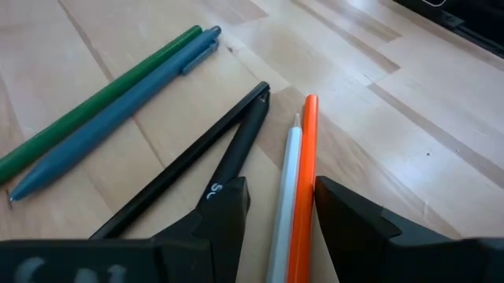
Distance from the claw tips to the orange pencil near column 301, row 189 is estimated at 19 mm.
